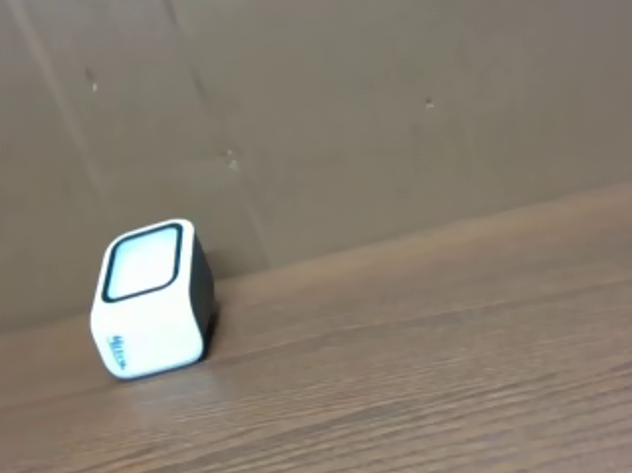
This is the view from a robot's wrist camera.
How far do you reckon the surface at (539,432) is from the brown cardboard wall at (468,58) (cm)? Just the number.
Answer:
34.3
Does the surface at (415,200) lie beyond 100 centimeters of the camera? True or false?
Answer:
false
Depth estimate for the brown cardboard wall at (468,58), please. Measure in cm. Just the number.
Answer:
56.8
In this picture, how far from the camera is the surface at (250,333) (cm)? Just the number.
Answer:
55.1
